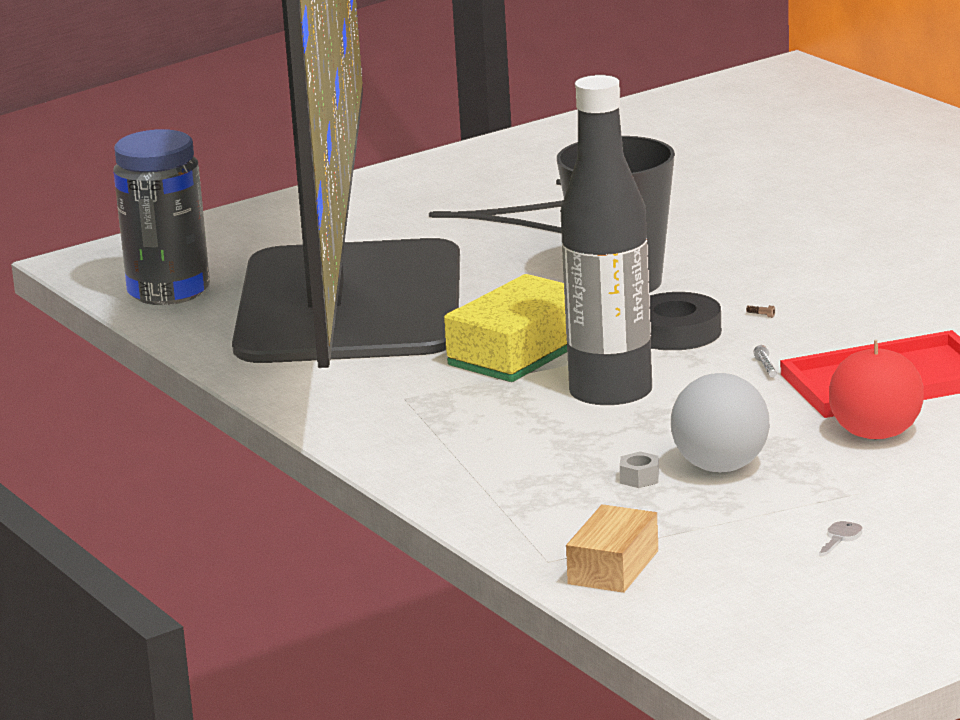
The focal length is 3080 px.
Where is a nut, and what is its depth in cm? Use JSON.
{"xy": [639, 469], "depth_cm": 205.5}
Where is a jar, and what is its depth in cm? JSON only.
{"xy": [161, 217], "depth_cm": 237.6}
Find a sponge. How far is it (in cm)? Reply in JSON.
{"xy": [509, 329], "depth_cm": 222.0}
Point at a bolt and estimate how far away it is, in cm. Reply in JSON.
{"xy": [763, 357], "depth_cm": 223.0}
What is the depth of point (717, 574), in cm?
194.1
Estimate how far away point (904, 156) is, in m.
2.625
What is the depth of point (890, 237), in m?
2.455
